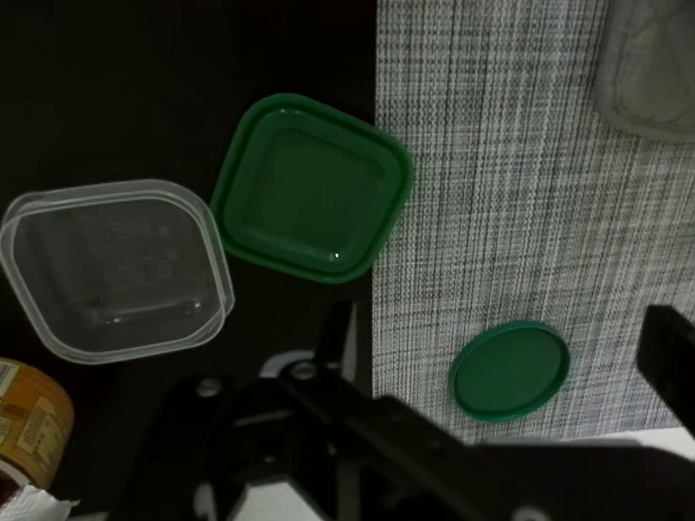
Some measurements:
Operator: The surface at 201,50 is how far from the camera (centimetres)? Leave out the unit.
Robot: 23.8
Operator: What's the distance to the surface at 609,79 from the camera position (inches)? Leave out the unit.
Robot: 10.2
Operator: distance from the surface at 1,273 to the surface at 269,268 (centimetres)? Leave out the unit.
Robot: 12.9
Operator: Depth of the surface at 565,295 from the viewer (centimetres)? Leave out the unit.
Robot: 33.6
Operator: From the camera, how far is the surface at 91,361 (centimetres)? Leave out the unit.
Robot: 27.1
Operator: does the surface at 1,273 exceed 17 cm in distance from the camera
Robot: yes
